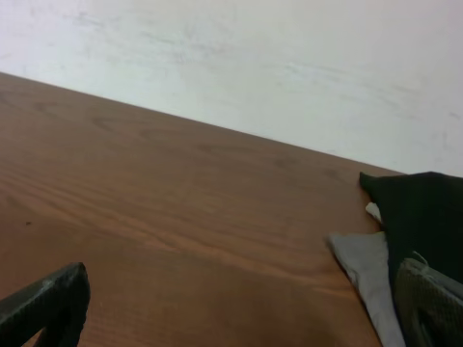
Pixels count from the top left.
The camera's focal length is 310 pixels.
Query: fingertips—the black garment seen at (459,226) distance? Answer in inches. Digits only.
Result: 15.6
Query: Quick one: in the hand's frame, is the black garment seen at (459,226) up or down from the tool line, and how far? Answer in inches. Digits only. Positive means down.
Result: 5.8
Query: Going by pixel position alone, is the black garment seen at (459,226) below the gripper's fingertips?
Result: no
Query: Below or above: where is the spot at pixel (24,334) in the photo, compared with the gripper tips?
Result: below
